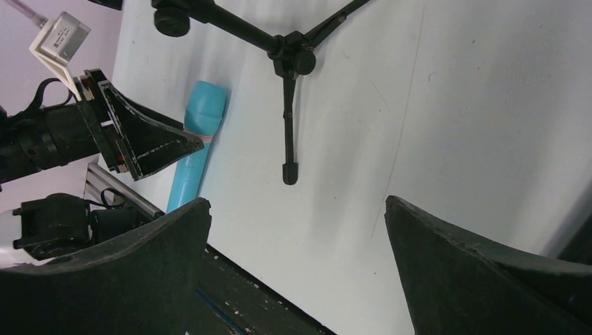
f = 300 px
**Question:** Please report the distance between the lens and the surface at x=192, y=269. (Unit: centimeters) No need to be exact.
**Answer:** Maybe 12 centimeters.

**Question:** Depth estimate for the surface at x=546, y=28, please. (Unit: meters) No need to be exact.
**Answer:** It's about 0.18 meters away.

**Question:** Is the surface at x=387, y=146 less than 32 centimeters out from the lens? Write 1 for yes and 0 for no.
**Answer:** 1

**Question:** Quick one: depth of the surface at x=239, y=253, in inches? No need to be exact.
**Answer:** Depth: 14 inches.

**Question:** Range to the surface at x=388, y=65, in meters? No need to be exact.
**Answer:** Roughly 0.25 meters from the viewpoint.

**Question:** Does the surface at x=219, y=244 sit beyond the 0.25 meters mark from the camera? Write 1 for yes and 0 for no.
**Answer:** 1

